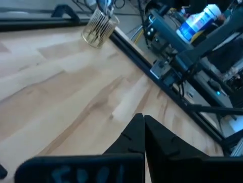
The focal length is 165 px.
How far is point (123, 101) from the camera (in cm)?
43.7
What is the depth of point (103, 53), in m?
0.533
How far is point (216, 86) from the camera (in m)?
1.021
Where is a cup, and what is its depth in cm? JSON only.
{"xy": [100, 28], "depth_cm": 49.6}
